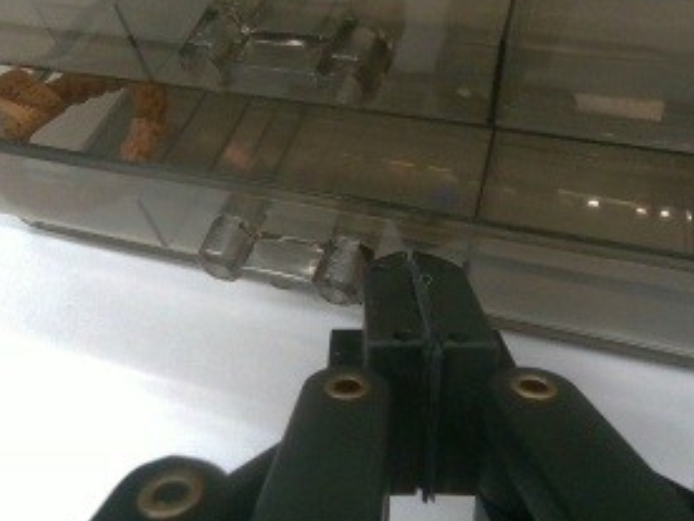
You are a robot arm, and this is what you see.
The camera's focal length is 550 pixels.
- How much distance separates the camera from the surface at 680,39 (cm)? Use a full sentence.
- The estimated depth of the surface at 680,39 from the camera is 8 cm.
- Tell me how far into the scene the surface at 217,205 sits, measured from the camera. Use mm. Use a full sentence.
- Relative to the camera, the surface at 217,205 sits at a depth of 106 mm.
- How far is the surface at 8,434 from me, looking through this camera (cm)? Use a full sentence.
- In camera coordinates, the surface at 8,434 has a depth of 15 cm.
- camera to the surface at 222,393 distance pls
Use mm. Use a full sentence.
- Seen from the camera, the surface at 222,393 lies at a depth of 153 mm.
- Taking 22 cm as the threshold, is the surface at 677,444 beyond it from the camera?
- no
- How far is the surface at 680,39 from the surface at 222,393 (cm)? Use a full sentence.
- The real-world distance between the surface at 680,39 and the surface at 222,393 is approximately 13 cm.
